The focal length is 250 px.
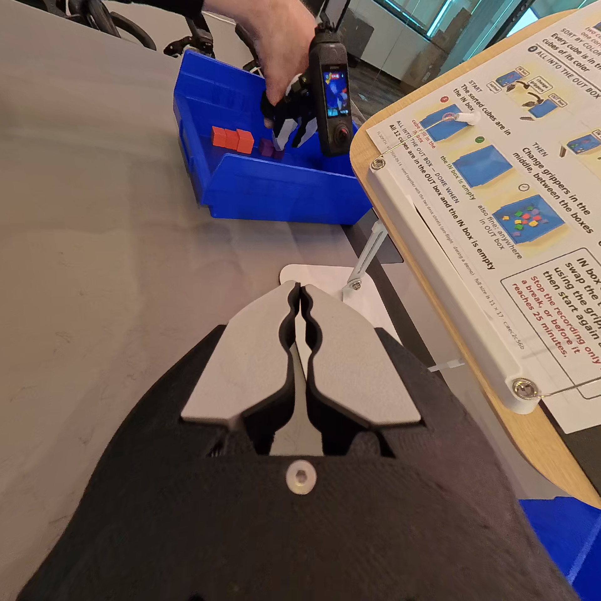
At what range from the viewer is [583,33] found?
206mm

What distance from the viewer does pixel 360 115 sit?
3.219 meters

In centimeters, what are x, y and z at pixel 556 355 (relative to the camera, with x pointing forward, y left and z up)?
(15.6, -15.9, -3.4)

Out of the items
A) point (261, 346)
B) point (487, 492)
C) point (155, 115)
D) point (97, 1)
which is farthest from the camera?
point (97, 1)

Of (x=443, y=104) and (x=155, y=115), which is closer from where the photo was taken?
(x=443, y=104)

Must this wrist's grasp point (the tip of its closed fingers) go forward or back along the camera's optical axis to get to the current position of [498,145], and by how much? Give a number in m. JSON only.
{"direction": "forward", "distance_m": 0.058}

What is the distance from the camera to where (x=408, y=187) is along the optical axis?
0.718 ft

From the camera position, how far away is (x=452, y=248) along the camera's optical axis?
0.193m

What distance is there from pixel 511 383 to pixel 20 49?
0.676 m

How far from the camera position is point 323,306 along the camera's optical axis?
10.8cm

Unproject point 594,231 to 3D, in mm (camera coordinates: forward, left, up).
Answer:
(167, -195, 45)

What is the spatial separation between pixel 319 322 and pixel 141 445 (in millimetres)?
65

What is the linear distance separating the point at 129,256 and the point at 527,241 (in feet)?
1.162

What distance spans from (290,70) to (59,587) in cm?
43.9

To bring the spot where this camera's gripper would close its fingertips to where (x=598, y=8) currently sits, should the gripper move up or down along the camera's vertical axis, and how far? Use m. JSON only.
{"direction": "up", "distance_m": 0.233}

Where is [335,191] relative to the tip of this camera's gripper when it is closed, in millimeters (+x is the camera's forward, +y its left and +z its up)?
(222, -50, 152)

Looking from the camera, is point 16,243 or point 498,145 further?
point 16,243

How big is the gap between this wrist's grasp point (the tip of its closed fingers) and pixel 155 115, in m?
0.444

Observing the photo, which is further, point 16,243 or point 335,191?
point 335,191

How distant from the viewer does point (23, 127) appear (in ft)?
0.957

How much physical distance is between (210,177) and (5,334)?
225 millimetres

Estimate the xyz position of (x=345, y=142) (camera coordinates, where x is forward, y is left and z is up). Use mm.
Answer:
(328, -59, 205)

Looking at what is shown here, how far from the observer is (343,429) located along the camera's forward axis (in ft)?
0.228

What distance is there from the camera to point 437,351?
0.401 metres

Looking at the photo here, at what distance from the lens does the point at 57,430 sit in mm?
181

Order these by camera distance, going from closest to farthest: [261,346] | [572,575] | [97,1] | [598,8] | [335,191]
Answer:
[261,346], [572,575], [598,8], [335,191], [97,1]

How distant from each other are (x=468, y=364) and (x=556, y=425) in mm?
52
